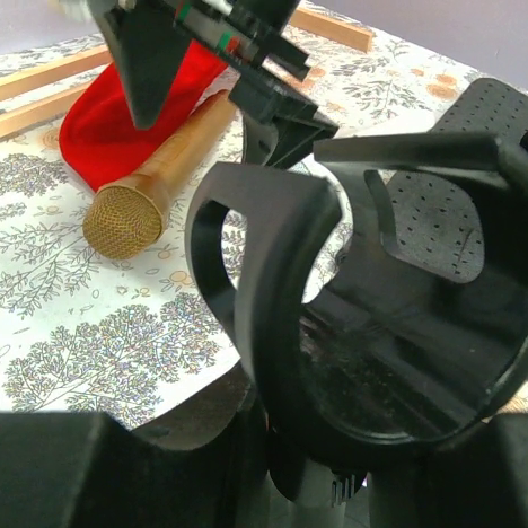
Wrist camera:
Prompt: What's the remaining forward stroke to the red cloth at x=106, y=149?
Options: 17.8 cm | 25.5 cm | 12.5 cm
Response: 25.5 cm

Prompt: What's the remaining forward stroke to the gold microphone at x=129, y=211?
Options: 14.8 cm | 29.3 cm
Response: 14.8 cm

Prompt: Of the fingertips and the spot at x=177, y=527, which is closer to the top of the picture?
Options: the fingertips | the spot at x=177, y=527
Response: the fingertips

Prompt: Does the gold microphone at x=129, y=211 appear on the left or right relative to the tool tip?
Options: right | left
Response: left

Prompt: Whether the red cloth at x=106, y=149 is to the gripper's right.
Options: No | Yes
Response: No

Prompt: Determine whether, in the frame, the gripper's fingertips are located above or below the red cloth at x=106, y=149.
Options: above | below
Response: below

